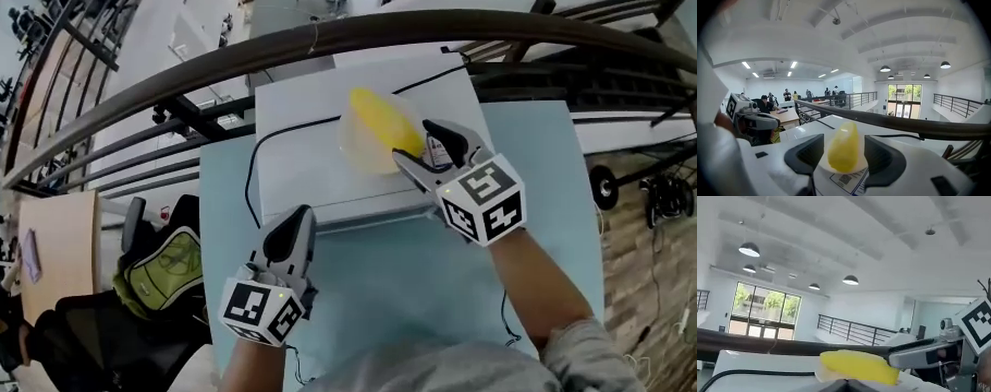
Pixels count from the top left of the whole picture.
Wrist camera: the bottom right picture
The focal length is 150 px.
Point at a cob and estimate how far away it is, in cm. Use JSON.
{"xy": [860, 368], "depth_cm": 27.4}
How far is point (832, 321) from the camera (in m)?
6.320
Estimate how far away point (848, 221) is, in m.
3.866
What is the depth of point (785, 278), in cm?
613.1
